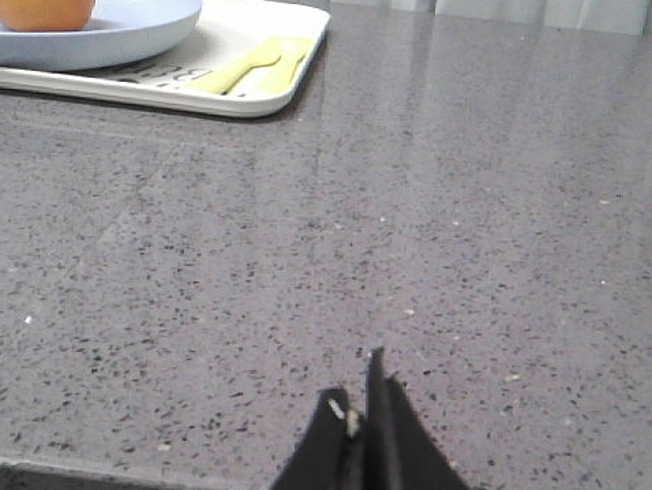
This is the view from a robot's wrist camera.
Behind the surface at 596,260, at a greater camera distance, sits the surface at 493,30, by 0.363 meters.
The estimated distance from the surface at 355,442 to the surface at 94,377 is 0.137 meters.
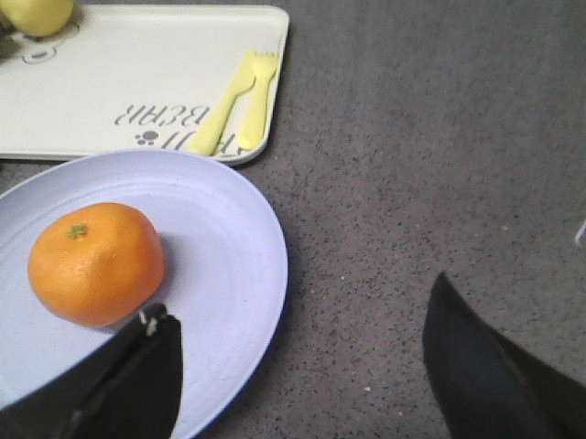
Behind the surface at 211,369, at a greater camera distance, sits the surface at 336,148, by 0.123 meters.
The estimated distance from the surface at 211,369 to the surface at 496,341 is 0.198 meters.
